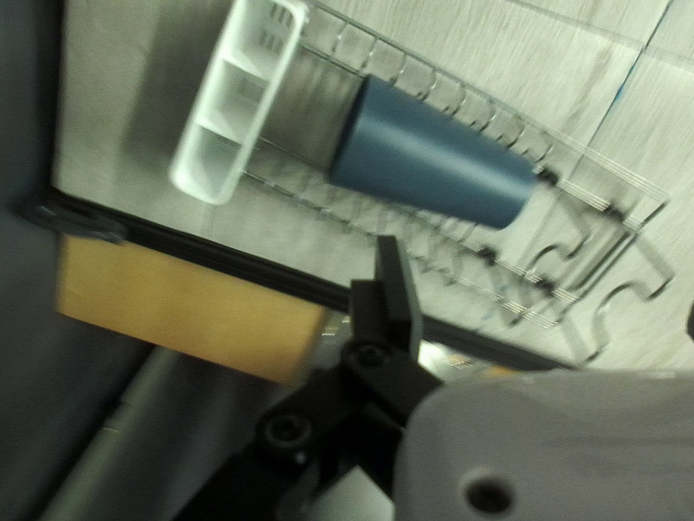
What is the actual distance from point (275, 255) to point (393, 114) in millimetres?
217

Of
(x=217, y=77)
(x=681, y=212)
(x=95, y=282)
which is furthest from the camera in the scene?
(x=95, y=282)

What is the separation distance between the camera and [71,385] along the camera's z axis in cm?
63.3

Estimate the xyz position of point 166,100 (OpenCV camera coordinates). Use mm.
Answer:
(-162, -144, 466)

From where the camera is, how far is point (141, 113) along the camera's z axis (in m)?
0.474

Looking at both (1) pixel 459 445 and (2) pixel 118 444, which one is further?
(2) pixel 118 444

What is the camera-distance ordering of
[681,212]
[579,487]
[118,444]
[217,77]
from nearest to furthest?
[579,487]
[217,77]
[681,212]
[118,444]

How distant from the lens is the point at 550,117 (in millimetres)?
445

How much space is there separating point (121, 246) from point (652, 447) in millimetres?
549

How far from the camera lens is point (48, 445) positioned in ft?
1.963

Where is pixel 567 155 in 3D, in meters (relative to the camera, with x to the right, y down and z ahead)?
(0.193, -0.092, 0.458)

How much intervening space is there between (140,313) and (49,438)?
0.185 m

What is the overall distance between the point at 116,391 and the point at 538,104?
65.7cm

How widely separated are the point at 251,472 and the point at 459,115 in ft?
1.340

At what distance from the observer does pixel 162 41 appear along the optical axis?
0.443 meters

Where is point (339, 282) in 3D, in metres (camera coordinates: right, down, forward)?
(-0.008, 0.023, 0.540)

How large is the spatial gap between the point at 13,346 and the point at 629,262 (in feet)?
1.998

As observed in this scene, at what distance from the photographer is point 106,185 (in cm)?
51.1

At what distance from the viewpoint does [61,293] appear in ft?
1.895

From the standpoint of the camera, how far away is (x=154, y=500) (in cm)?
67.0

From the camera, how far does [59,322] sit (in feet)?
1.925

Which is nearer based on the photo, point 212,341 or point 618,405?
point 618,405

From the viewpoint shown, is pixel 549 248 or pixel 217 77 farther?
pixel 549 248
